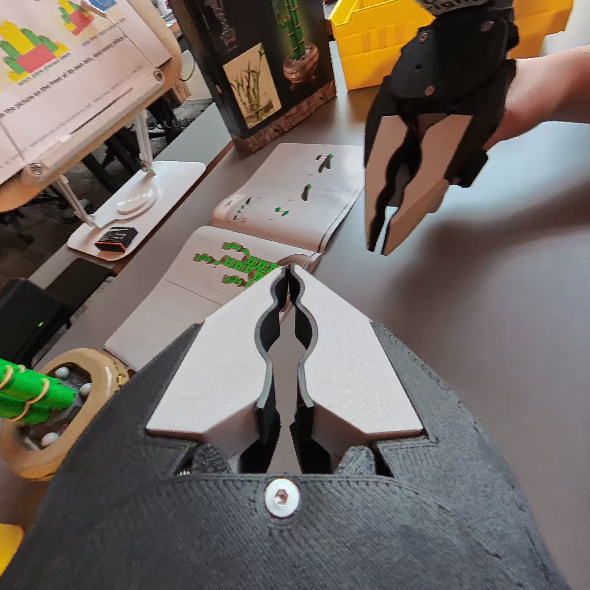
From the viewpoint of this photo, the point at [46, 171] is 29.8 cm away.
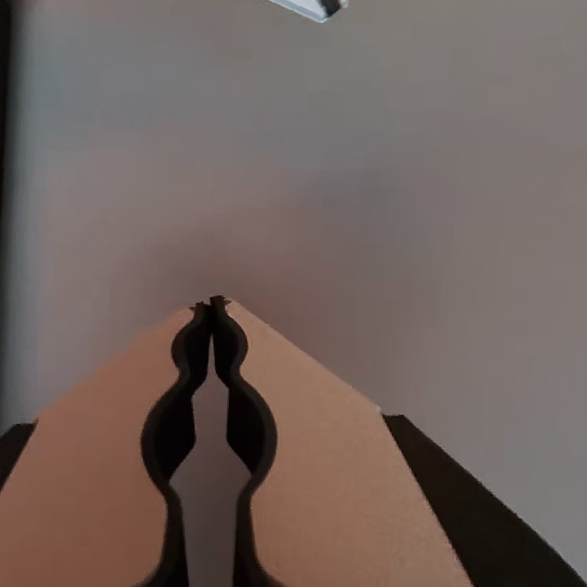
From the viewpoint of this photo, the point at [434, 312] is 18.6 cm away.
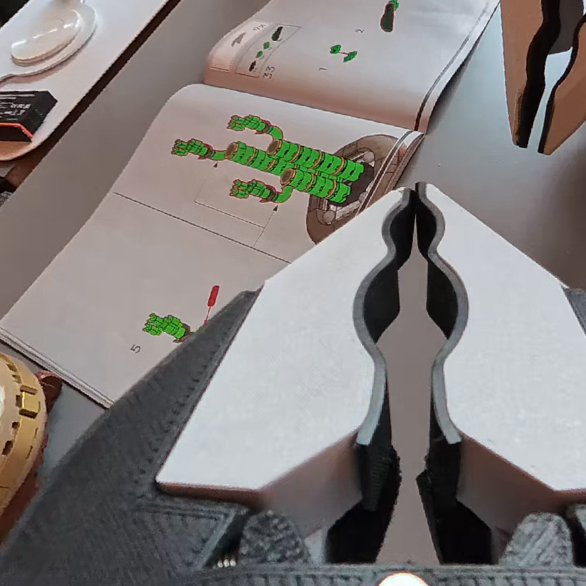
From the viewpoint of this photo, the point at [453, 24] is 30.4 cm away.
